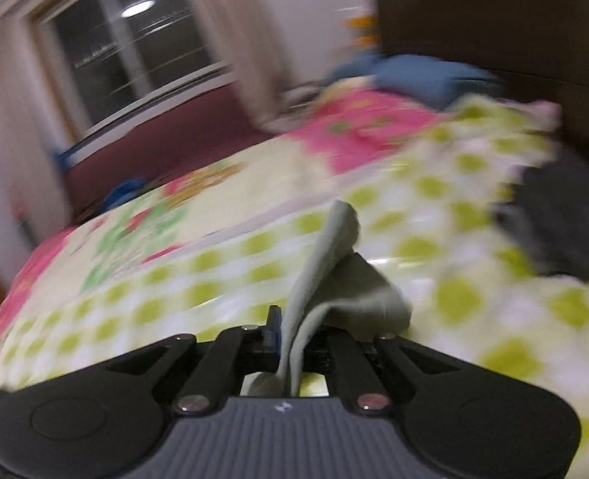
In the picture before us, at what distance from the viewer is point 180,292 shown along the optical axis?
19.47 inches

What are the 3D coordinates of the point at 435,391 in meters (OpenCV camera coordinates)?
(0.032, 0.034, 0.057)

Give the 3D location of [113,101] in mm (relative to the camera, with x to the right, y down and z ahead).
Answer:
(-1490, -1151, 2021)

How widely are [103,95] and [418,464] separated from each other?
280.1 centimetres

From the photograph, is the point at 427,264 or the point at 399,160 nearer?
the point at 427,264

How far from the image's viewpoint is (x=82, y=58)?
176.9 cm

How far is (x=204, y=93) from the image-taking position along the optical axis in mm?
1901

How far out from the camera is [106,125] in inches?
75.71

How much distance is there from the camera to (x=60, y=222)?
74.29 inches

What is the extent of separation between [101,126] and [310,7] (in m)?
1.838

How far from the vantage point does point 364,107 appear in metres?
0.765

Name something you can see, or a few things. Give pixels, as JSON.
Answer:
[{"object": "green pants", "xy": [344, 293]}]

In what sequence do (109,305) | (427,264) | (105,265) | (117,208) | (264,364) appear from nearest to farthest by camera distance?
1. (264,364)
2. (427,264)
3. (109,305)
4. (105,265)
5. (117,208)

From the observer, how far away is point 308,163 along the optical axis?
76.8 cm

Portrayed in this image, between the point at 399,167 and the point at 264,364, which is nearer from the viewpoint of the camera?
the point at 264,364

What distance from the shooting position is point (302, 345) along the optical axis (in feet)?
0.308

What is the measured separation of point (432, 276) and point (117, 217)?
1.087 metres

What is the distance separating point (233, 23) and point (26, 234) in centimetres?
233.4
